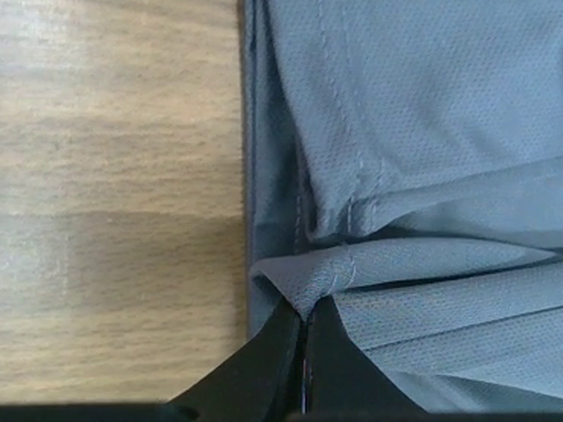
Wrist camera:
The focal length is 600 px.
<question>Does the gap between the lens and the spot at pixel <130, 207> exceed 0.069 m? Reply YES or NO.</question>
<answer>YES</answer>
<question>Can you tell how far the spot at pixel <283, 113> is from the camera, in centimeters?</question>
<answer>15.9 cm.</answer>
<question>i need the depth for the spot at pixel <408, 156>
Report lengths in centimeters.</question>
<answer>Maybe 16.1 cm.</answer>
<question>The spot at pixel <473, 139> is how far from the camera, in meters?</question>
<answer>0.165 m.</answer>
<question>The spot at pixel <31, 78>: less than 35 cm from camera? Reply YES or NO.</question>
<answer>YES</answer>
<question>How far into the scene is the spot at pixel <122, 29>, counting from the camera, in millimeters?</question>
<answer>Approximately 146 mm.</answer>
